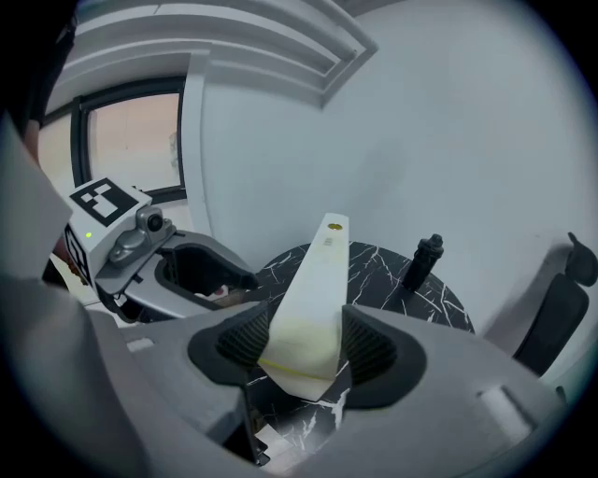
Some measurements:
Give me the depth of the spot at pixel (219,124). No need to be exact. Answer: I'd estimate 71 cm.
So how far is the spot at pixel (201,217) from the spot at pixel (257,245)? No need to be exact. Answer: Straight line: 52 cm.
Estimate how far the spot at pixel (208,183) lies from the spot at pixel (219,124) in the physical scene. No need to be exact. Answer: About 41 cm, straight-line.
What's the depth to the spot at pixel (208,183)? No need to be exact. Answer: Estimated at 83 cm.
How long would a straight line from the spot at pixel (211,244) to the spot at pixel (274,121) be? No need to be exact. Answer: Roughly 114 cm.
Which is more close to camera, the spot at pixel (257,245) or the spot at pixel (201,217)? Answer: I'd say the spot at pixel (201,217).
